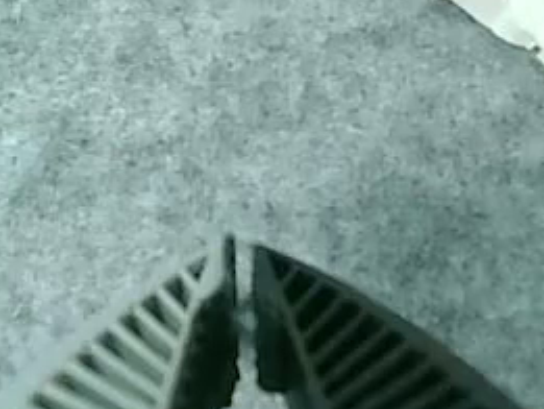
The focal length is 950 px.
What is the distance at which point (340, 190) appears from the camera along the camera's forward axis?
19.3cm

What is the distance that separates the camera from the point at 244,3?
0.196 meters

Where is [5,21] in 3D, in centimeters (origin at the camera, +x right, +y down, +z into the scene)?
(-5.6, -3.8, 19.9)

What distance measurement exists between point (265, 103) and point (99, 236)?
0.141ft

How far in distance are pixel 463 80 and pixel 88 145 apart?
78 mm

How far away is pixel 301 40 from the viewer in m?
0.195

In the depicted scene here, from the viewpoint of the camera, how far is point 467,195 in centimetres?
19.1

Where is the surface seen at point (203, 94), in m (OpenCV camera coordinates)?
(-0.014, -0.023, 0.196)

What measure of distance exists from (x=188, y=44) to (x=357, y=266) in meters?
0.057

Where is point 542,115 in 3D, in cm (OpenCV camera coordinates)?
(5.6, -1.8, 19.1)

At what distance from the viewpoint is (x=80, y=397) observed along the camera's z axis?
0.101 metres

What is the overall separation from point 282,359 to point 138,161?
8.8 cm

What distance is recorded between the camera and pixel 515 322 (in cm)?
18.9

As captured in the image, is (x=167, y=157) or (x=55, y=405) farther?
(x=167, y=157)

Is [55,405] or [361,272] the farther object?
[361,272]

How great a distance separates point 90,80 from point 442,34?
0.074m

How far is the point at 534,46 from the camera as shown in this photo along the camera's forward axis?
0.187 m

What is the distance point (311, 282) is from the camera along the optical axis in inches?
4.80

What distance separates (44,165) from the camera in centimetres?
19.7
